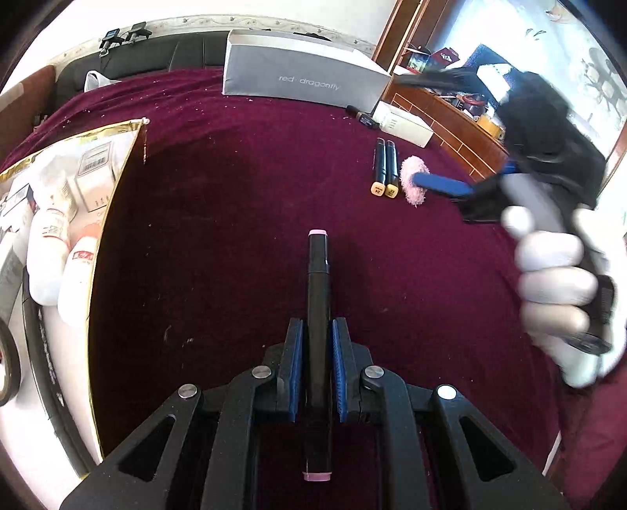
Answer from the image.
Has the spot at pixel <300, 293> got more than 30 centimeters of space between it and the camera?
no
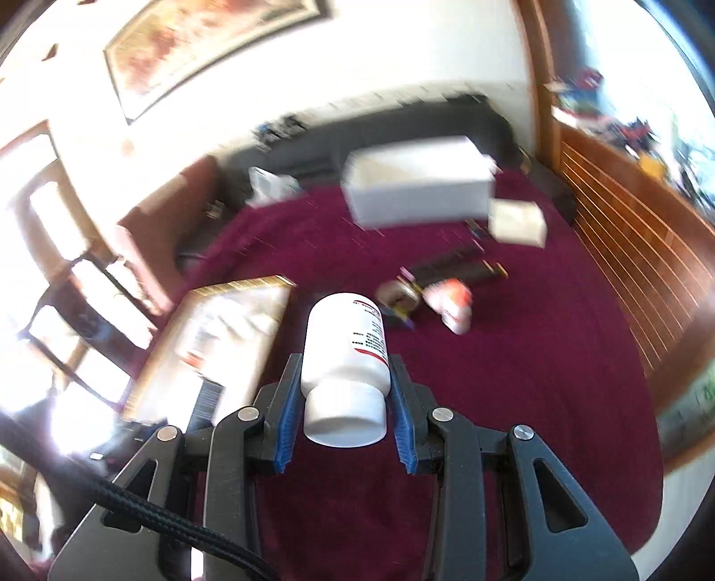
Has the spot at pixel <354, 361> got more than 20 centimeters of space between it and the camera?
no
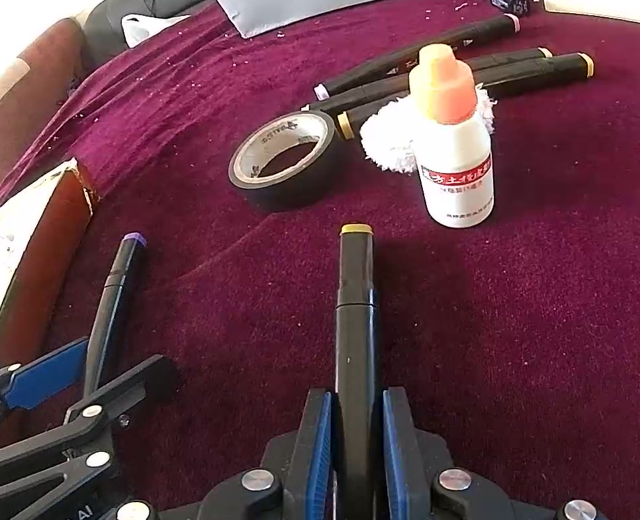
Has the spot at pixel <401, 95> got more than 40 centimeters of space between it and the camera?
no
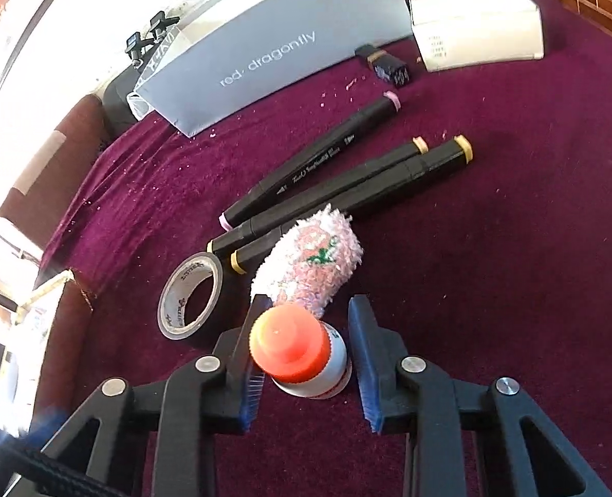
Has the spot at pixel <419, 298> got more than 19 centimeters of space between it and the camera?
no
